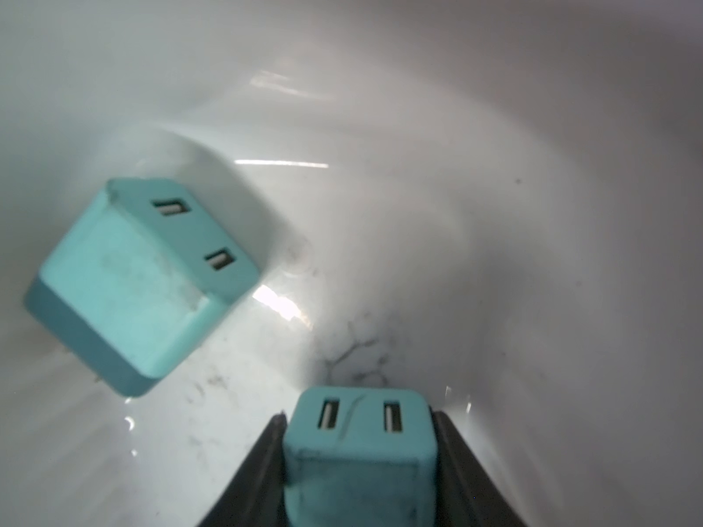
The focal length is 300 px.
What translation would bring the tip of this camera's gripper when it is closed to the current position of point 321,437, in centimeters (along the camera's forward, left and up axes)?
(-2.3, 0.5, 1.1)

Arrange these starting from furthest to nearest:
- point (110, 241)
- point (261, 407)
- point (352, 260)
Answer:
point (261, 407), point (352, 260), point (110, 241)

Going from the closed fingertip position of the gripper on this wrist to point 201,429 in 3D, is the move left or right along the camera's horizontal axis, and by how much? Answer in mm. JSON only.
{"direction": "left", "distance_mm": 56}

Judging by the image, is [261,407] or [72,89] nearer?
[72,89]

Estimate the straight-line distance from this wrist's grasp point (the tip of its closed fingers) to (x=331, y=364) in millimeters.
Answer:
21

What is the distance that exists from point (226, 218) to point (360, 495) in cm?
7.5

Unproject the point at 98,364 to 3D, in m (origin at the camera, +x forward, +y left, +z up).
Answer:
(0.072, 0.064, -0.024)

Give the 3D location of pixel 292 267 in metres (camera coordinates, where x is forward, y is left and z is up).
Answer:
(0.091, 0.018, -0.001)

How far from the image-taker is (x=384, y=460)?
0.068 metres

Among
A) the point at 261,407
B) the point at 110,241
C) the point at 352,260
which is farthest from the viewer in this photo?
the point at 261,407

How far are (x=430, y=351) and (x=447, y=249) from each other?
0.033 m

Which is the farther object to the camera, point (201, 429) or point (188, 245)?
point (201, 429)

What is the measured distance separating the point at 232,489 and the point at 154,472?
3.18 inches

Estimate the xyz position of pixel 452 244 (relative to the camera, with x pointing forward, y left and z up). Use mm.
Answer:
(85, -29, 5)

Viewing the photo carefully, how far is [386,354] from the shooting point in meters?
0.100

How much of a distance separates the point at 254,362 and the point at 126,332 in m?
0.044

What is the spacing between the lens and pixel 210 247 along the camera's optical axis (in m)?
0.076

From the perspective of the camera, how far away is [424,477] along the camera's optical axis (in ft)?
0.220

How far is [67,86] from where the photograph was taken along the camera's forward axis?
0.068m

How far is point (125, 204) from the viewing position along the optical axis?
2.59 inches

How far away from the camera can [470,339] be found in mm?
97

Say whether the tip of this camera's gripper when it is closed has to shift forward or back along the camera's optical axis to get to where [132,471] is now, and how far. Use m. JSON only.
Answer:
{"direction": "forward", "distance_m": 0.021}

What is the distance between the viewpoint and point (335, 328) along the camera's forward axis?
9.9cm

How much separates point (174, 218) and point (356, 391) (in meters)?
0.065

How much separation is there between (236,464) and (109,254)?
9.3 cm

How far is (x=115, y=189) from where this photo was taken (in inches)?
2.59

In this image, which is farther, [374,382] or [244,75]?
[374,382]
